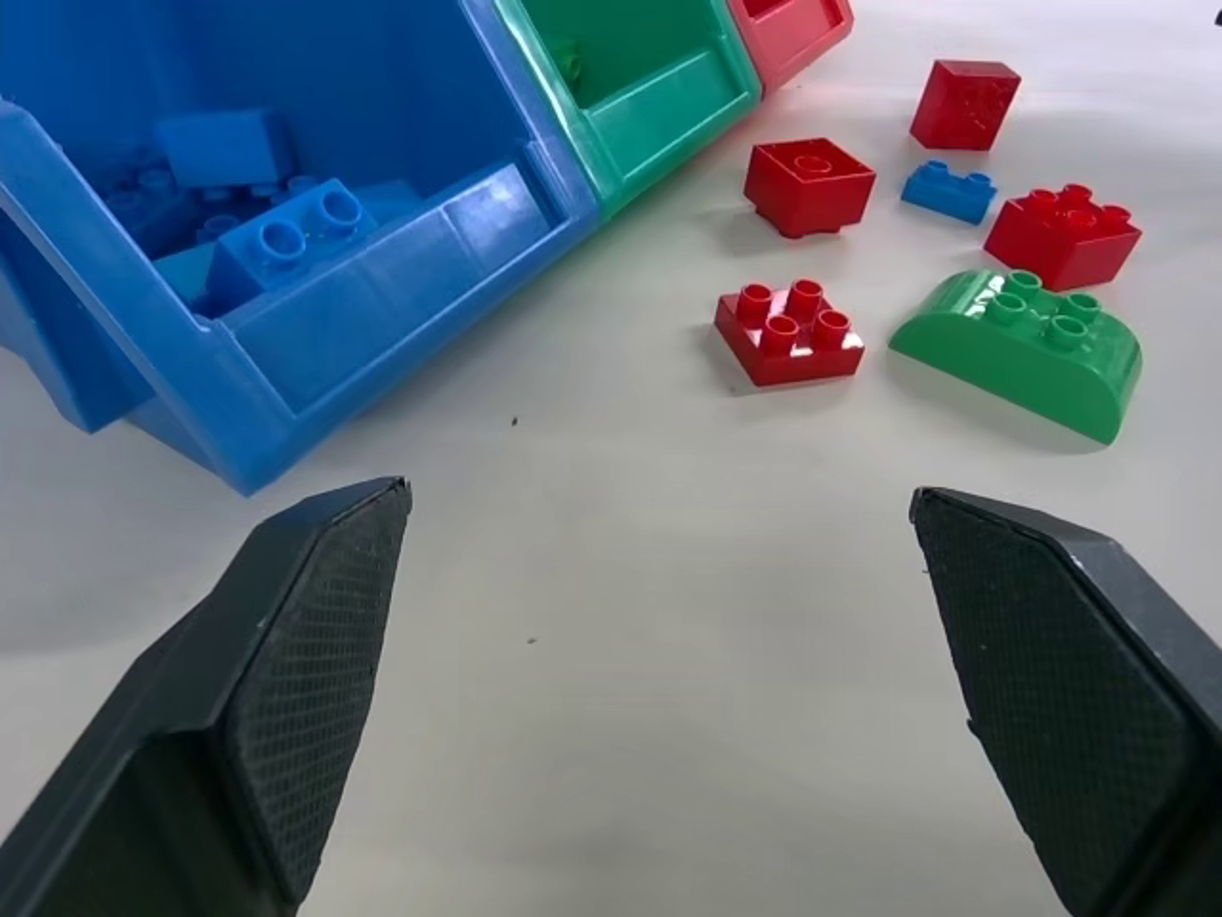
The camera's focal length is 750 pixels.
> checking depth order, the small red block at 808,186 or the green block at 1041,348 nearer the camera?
the green block
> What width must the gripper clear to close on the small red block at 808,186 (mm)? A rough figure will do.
roughly 43 mm
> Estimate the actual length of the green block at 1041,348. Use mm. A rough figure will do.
roughly 57 mm
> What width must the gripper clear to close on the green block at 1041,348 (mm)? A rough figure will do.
roughly 32 mm
